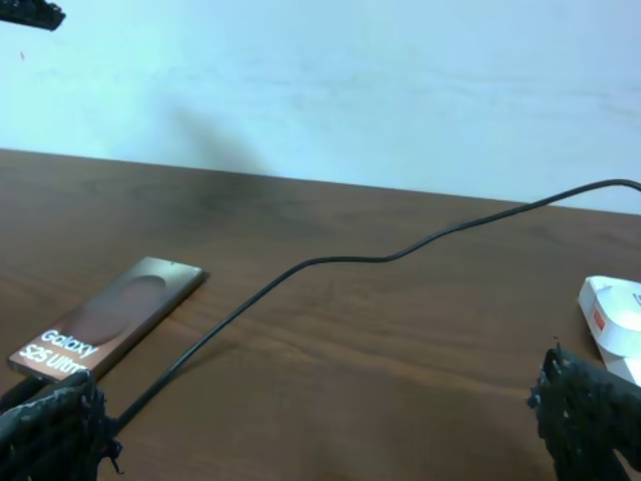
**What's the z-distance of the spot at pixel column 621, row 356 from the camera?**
31.3 cm.

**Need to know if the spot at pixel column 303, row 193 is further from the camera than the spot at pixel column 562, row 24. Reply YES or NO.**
YES.

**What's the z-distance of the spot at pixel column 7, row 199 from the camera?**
58.4 cm.

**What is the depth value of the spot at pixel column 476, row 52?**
50.0 cm.

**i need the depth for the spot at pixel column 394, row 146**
57.9 cm.

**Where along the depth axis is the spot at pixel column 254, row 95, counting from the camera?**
59.6 cm.

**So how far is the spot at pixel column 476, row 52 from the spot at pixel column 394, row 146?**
14.5 cm.

